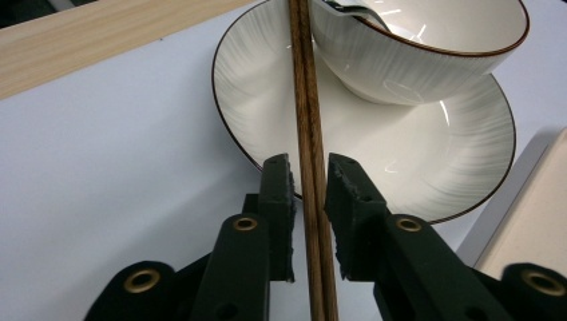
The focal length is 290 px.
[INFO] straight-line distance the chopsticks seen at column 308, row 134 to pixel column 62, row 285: 5.0 inches
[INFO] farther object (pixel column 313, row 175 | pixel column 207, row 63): pixel column 207, row 63
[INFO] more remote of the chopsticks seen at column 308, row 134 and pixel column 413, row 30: pixel column 413, row 30
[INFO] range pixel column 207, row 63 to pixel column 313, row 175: 5.5 inches
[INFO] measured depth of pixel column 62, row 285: 5.0 inches
